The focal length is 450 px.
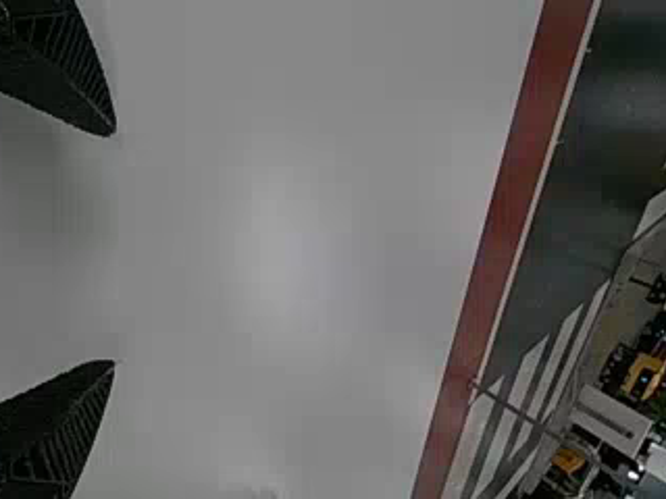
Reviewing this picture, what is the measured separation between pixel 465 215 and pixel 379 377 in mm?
188

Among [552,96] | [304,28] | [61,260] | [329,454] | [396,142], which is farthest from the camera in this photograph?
[552,96]

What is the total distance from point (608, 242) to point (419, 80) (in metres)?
5.439

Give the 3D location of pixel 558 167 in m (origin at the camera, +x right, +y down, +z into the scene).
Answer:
(1.475, -0.541, 3.085)

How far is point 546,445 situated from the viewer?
7071 millimetres

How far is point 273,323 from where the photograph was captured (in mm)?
330

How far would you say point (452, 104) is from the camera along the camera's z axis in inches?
14.87

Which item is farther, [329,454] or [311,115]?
[329,454]

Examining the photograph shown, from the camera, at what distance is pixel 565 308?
473.2cm

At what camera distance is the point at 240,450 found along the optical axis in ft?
1.179

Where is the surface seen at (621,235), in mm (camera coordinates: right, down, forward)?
(3206, -152, 5301)

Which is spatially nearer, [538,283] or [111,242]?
[111,242]

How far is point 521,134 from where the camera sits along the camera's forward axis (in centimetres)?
252.6

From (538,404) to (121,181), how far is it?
6.270 m

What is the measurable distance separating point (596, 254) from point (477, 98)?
5086 millimetres

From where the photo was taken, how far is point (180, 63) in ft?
0.694

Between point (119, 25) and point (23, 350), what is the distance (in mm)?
162

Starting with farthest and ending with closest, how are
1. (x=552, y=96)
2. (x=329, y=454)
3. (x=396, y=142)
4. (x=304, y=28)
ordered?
1. (x=552, y=96)
2. (x=329, y=454)
3. (x=396, y=142)
4. (x=304, y=28)

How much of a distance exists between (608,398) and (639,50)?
197.22 inches

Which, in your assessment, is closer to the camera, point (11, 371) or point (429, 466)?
point (11, 371)

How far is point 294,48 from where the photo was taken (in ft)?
0.834

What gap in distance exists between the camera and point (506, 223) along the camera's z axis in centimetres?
286.3

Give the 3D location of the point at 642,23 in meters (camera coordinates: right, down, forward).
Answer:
(2.046, -1.505, 3.159)
